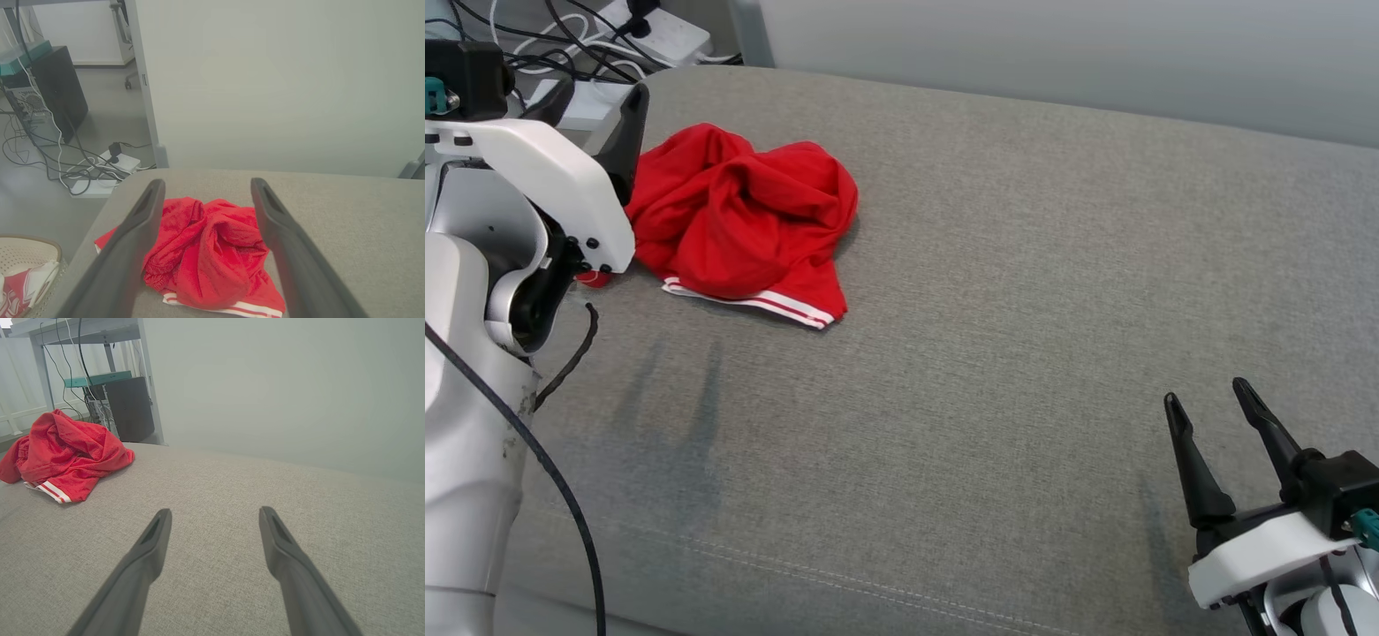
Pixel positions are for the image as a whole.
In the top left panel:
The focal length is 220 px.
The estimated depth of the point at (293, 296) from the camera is 59 millimeters.
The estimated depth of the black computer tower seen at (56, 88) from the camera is 1280 millimeters.
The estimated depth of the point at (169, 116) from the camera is 783 millimeters.
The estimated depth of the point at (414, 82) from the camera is 628 millimeters.
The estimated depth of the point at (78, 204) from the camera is 973 millimeters.
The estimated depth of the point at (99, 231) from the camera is 411 millimeters.
